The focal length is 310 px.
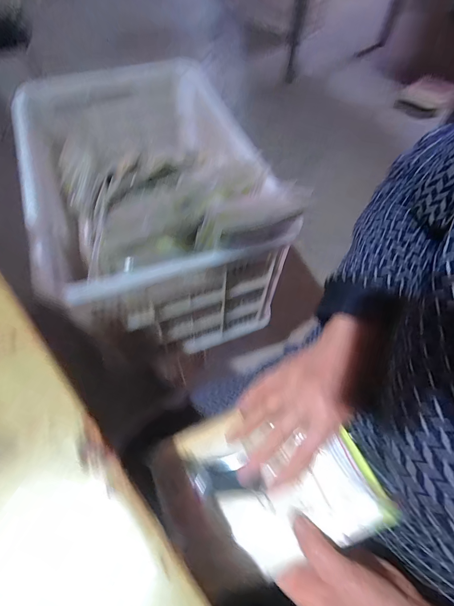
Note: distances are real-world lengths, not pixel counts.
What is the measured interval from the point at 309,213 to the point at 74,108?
0.963 m

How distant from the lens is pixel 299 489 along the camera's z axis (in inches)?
11.43

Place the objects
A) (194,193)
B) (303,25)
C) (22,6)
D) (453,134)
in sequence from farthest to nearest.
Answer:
(303,25)
(22,6)
(194,193)
(453,134)

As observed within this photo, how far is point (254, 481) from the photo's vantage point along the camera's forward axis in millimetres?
297

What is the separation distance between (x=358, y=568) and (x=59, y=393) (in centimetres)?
28.1

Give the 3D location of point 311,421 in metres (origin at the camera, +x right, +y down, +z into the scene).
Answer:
(0.074, 0.103, 0.270)

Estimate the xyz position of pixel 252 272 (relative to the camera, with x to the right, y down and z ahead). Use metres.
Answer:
(0.044, -0.054, 0.539)

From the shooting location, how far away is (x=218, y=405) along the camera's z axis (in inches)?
17.85

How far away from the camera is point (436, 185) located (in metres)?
0.284

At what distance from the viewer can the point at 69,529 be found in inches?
8.77

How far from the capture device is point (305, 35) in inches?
87.34

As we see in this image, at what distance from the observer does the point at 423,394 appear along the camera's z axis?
194mm

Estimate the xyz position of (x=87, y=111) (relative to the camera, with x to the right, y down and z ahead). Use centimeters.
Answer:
(-34.1, -46.9, 76.3)

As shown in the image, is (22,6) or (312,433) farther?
(22,6)

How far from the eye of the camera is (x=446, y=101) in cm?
165.5

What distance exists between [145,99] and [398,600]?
967 mm

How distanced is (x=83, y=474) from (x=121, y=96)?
84.7cm

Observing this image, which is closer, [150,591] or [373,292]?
[150,591]

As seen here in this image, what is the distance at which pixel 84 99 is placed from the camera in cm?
75.1

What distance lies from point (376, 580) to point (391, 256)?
10.76 inches

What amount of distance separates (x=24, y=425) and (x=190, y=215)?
0.375 metres

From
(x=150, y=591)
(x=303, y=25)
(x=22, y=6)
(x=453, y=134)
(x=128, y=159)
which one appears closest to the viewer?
(x=150, y=591)

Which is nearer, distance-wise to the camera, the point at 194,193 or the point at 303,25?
the point at 194,193
